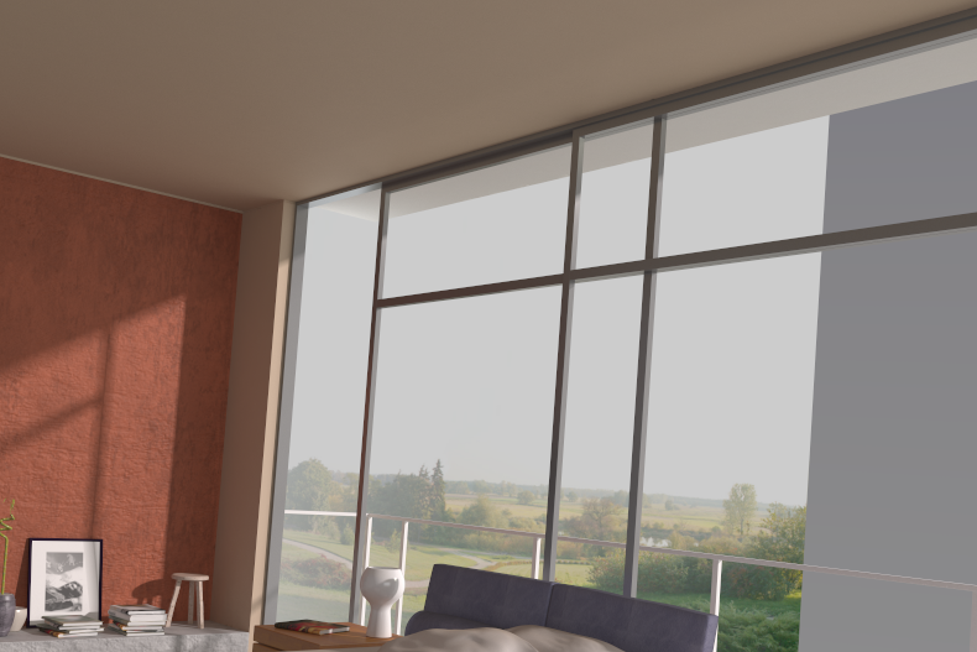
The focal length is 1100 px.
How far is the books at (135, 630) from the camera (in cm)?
692.5
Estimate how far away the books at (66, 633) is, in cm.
667.5
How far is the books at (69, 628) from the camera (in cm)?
669.1
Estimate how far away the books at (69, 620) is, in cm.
668.7
